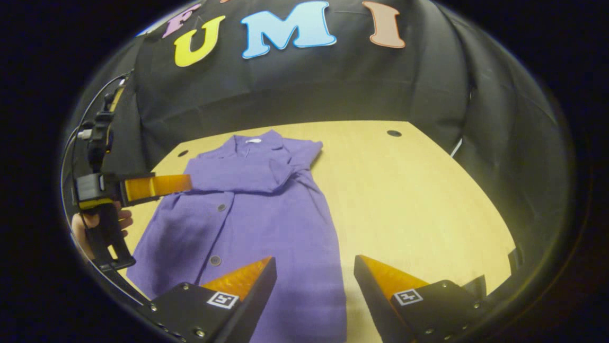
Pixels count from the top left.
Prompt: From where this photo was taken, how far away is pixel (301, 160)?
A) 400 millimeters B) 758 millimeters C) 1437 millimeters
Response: A

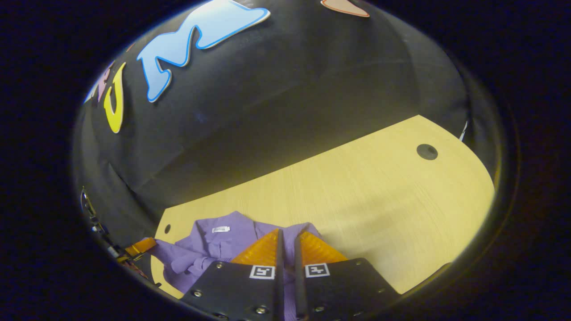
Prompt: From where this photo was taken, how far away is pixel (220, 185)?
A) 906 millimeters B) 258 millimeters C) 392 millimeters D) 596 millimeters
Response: C

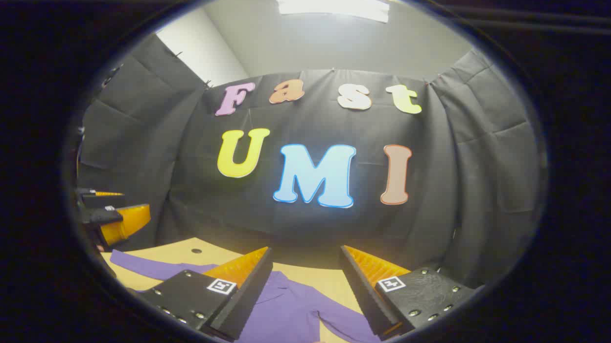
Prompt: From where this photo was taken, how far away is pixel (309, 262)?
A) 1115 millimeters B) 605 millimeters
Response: B

